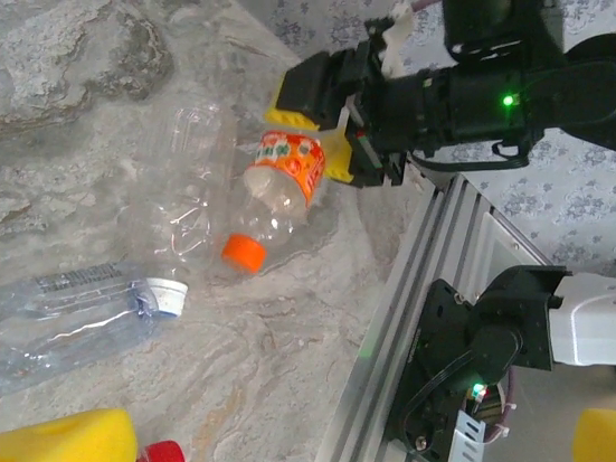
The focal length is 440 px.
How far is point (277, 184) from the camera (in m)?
0.348
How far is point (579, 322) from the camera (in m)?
0.318
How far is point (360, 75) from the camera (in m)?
0.310
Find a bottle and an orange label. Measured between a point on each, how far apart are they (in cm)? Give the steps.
Bottle: at (48, 324), depth ~ 23.0 cm
Orange label: at (294, 156), depth ~ 34.4 cm
Gap in the image plane ~ 16.6 cm
Depth gap = 34.4 - 23.0 = 11.4 cm
Distance = sqrt(gap in the image plane**2 + depth gap**2) = sqrt(16.6**2 + 11.4**2) = 20.1 cm
